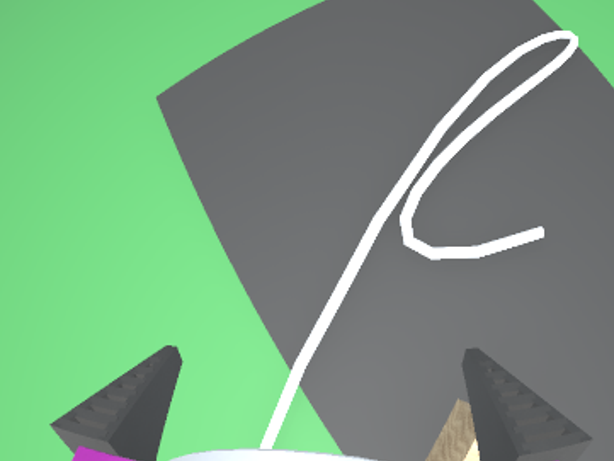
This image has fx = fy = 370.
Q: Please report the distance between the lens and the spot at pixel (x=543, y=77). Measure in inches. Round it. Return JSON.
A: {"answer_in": 5}
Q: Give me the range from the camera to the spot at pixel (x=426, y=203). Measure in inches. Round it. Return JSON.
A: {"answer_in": 6}
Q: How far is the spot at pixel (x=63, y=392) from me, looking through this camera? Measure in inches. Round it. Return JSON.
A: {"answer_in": 6}
